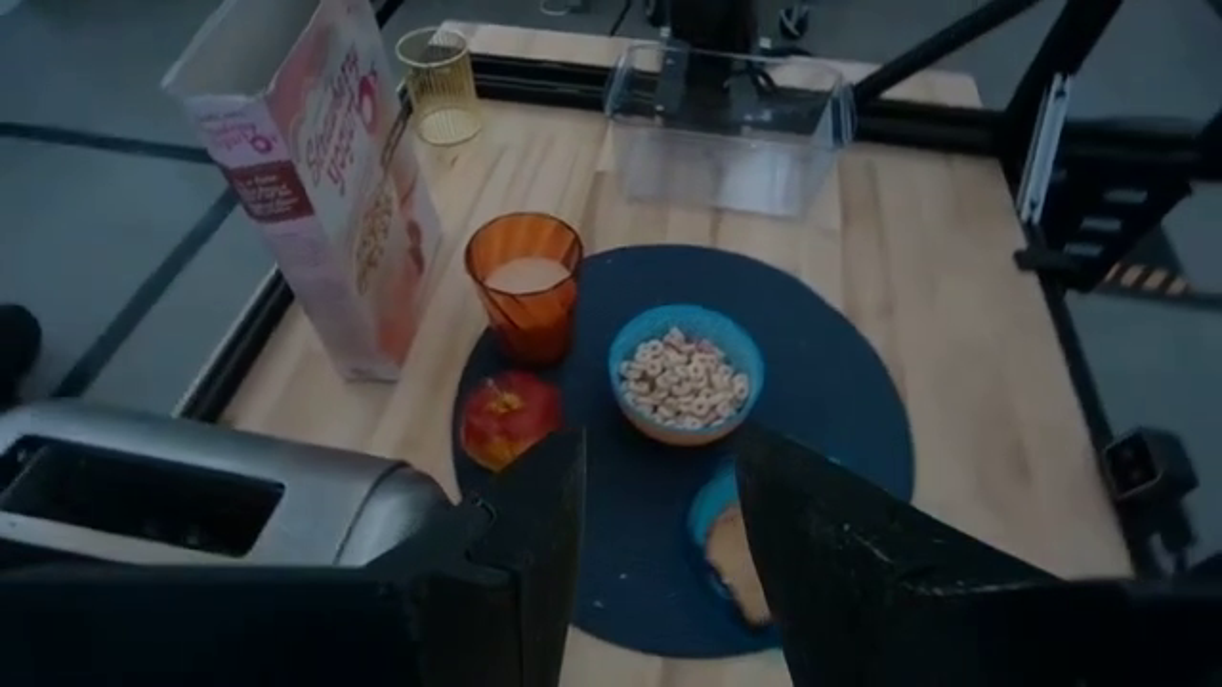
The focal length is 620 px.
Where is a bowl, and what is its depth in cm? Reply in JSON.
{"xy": [701, 323], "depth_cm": 52.1}
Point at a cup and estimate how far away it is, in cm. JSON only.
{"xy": [524, 249], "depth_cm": 52.6}
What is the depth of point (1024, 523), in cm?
47.5
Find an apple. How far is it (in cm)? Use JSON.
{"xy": [510, 407], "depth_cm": 42.9}
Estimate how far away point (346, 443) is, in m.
0.501
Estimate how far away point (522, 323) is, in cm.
48.7
